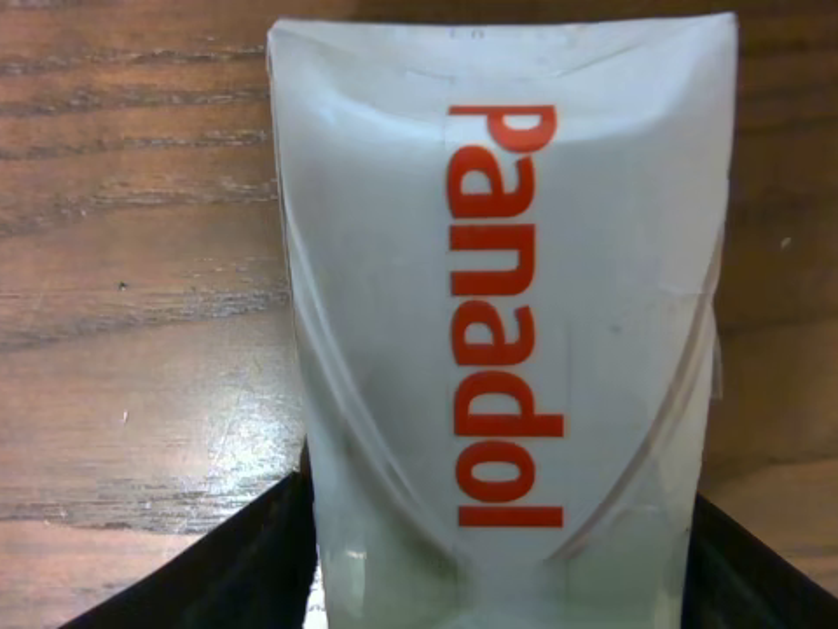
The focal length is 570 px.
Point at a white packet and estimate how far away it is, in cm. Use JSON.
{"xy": [505, 154], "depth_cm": 5.5}
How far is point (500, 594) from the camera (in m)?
0.07
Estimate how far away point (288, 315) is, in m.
0.09
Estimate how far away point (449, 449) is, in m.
0.06
